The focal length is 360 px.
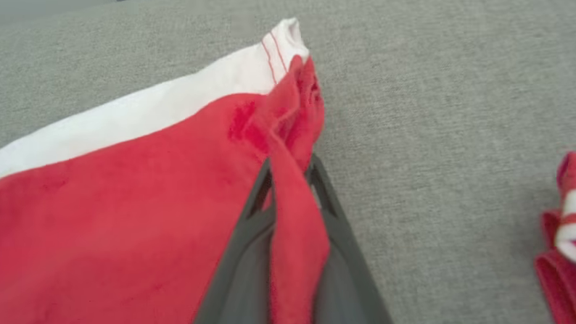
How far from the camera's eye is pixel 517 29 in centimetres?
18.2

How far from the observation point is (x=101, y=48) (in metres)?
0.216

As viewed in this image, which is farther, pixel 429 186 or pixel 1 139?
pixel 1 139

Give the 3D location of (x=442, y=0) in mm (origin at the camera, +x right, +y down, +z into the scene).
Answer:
(88, -92, 198)

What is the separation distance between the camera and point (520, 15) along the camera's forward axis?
0.612ft

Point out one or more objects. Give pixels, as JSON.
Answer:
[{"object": "garment", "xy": [32, 224]}]

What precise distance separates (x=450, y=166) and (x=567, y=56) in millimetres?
89

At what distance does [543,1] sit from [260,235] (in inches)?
8.34

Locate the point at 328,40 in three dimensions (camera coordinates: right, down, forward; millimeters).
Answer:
(22, -66, 192)

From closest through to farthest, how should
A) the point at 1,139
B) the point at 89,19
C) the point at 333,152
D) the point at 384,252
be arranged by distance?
the point at 384,252 → the point at 333,152 → the point at 1,139 → the point at 89,19

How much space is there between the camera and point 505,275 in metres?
0.129

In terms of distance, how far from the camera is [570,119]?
0.504ft

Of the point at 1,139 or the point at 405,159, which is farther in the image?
the point at 1,139

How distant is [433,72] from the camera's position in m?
0.174

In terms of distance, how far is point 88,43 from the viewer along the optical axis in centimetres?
22.0

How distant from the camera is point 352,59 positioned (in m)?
0.184

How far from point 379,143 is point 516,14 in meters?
0.113

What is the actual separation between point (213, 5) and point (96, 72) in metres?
0.084
